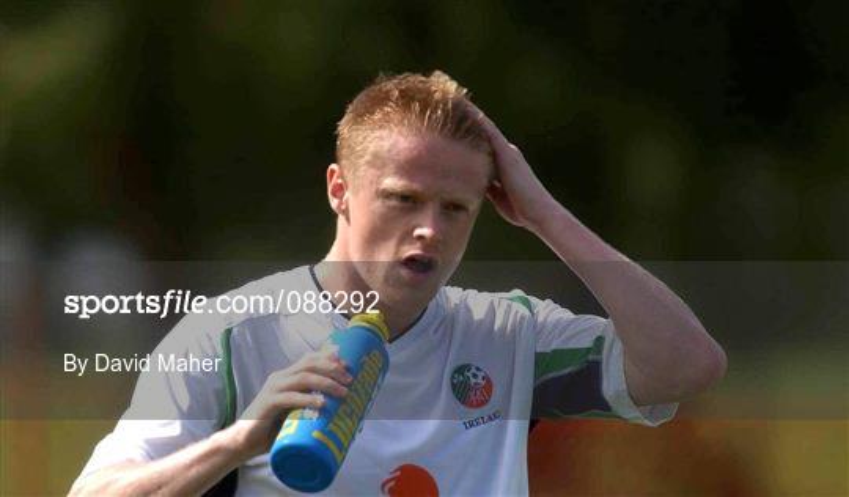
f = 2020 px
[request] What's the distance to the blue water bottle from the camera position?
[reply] Approximately 7.2 ft.
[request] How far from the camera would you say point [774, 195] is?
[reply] Approximately 9.7 ft.
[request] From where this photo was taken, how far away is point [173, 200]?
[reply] Approximately 9.4 ft.
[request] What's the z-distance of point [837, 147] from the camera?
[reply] Approximately 9.7 ft.
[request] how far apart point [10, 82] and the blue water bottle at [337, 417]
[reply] Approximately 3.1 ft.
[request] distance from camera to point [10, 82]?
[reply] Approximately 9.5 ft.
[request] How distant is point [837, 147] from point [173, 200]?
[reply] Approximately 3.2 ft.
